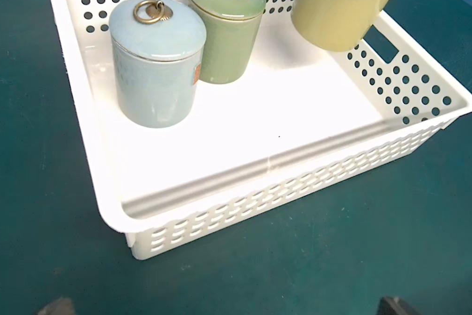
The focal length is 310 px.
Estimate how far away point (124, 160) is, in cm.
27.0
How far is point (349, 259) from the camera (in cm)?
26.1
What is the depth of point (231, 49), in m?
0.31
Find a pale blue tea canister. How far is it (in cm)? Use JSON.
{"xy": [156, 29], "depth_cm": 24.1}
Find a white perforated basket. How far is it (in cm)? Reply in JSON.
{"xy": [315, 118], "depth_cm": 34.3}
